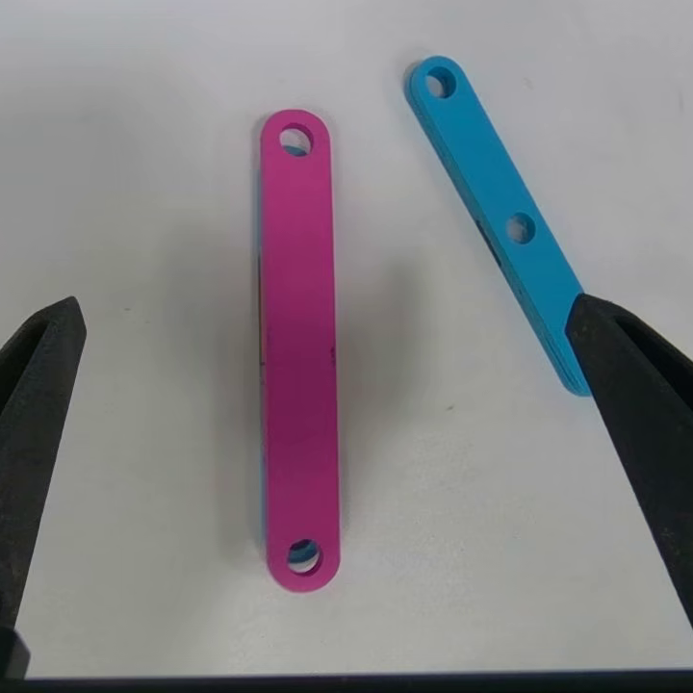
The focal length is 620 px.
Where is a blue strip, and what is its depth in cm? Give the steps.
Position in the image: (492, 192)
Endpoints: (485, 239), (539, 210)
Apparent span = sqrt((539 - 485)^2 + (239 - 210)^2) = 61 px
Physical span ≈ 1.9 cm
Depth = focal length * physical span / apparent span = 620 * 1.9 / 61 = 19.3 cm
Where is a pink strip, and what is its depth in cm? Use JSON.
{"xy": [298, 347], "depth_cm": 17.1}
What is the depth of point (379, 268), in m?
0.187
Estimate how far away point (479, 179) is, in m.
0.190
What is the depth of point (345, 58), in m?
0.193
